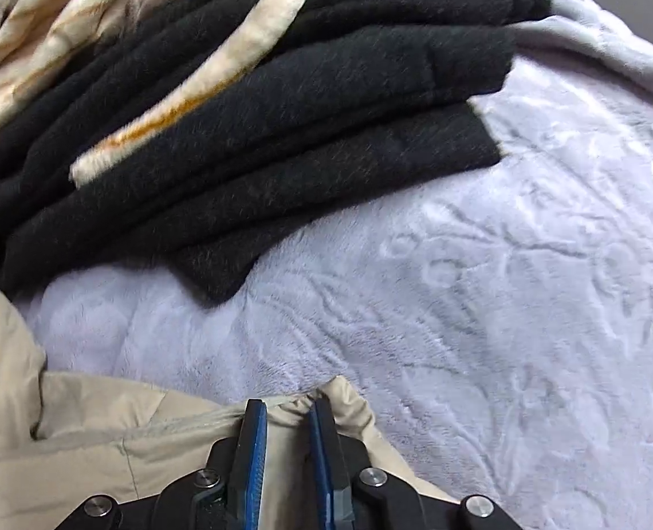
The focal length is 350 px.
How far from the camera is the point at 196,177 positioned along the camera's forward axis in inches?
5.52

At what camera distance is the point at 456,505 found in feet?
0.216

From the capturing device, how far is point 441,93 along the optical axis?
0.453 ft

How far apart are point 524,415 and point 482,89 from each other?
13.9 cm

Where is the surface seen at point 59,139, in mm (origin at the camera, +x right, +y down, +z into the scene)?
(-136, -74, 139)

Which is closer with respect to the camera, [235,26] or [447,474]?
[447,474]

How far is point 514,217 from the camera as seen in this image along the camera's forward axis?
0.434ft

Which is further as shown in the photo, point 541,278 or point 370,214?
point 370,214

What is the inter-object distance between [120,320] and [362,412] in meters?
0.129

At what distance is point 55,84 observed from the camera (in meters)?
0.149

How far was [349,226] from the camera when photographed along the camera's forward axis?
0.154 m

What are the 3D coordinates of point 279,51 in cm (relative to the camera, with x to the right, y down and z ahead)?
(-1.8, -9.7, 13.7)

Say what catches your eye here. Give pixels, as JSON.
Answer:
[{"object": "cream striped garment", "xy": [94, 7]}, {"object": "jacket", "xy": [65, 458]}]

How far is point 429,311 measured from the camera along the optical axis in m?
0.129

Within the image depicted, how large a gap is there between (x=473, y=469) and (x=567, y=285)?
7.7 cm

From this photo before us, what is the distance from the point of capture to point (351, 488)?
0.230ft

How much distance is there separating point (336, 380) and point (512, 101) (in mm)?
165
